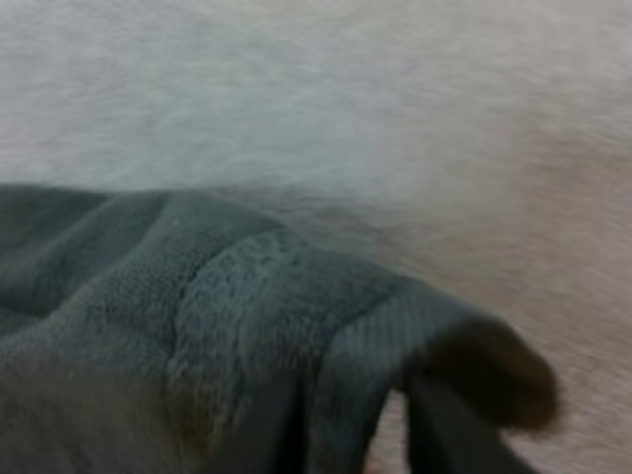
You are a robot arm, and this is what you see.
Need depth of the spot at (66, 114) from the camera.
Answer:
I'd say 12 inches.
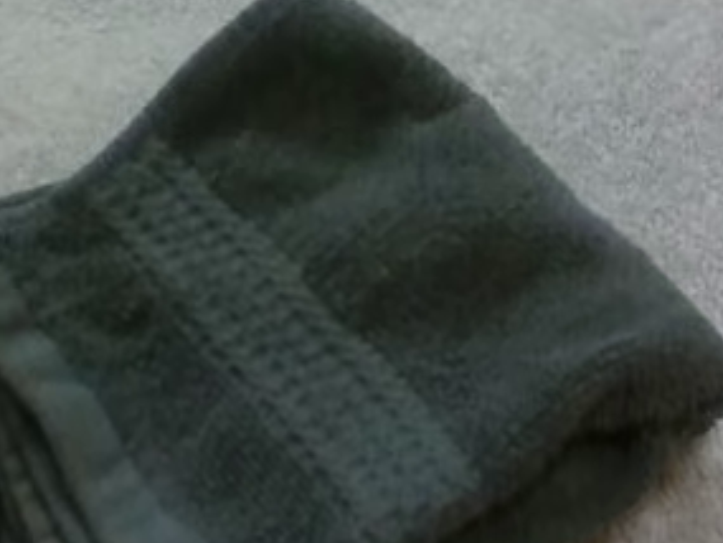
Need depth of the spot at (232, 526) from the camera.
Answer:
I'd say 12 inches.
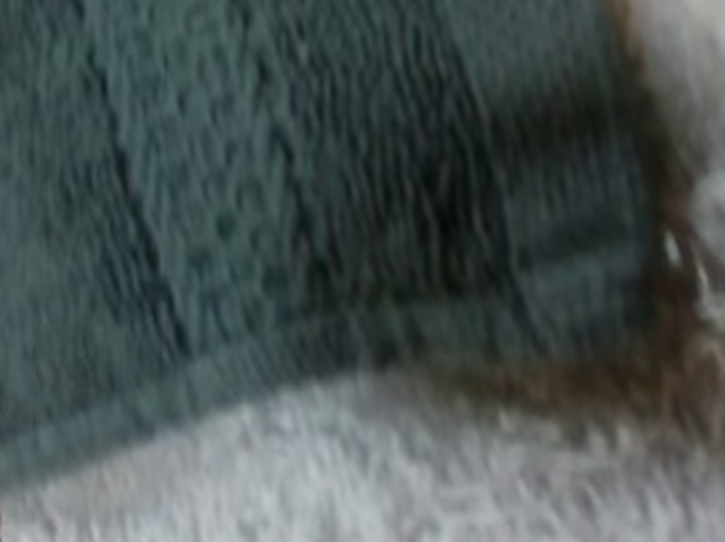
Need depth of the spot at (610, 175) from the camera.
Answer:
I'd say 6 inches.
